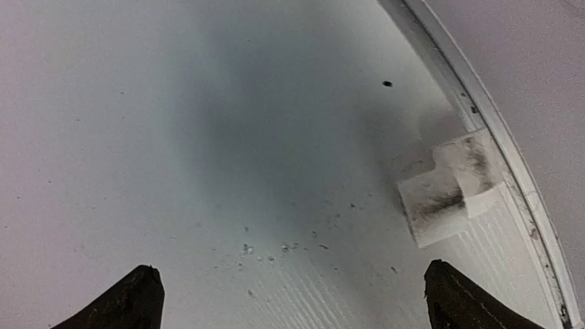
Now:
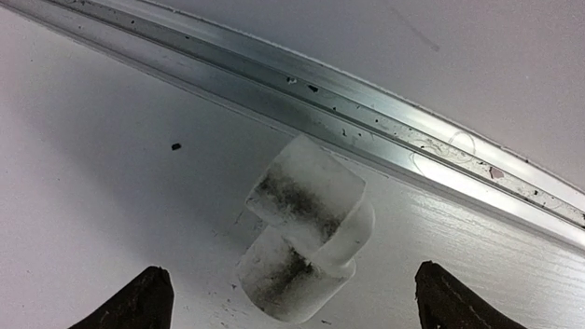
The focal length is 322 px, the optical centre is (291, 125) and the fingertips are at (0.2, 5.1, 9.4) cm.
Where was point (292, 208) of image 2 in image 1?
[475, 162]
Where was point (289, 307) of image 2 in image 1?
[431, 226]
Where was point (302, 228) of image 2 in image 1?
[471, 178]
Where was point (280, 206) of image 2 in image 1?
[468, 157]
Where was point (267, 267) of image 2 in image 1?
[434, 191]
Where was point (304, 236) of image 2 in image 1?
[468, 183]
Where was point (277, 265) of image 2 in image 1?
[443, 193]
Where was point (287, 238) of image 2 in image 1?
[457, 179]
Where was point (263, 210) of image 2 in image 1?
[455, 154]
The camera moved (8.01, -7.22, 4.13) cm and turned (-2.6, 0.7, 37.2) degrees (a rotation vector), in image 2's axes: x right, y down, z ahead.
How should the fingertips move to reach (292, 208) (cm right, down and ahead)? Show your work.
In image 1: (475, 162)
Lens distortion: too large to triangulate
Depth: about 10.1 cm
Right of the camera = (x - centre x) * depth / focal length = (292 - 291) * 10.1 / 322 = 0.0 cm
Down from the camera = (y - centre y) * depth / focal length = (208 - 125) * 10.1 / 322 = 2.6 cm
Offset = (right, down, depth) - fingertips = (0.0, 2.6, 10.1) - (0.2, 5.1, 9.4) = (-0.2, -2.5, 0.7) cm
Is that point where the fingertips would close? no
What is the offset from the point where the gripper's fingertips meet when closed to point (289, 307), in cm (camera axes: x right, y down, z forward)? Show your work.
In image 1: (431, 226)
Lens distortion: too large to triangulate
Depth: about 10.3 cm
Right of the camera: about -0.1 cm
Down from the camera: about 6.5 cm
Offset = (right, down, depth) - fingertips = (-0.1, 6.5, 10.3) - (0.2, 5.1, 9.4) = (-0.3, 1.4, 0.9) cm
Is that point where the fingertips would close? maybe
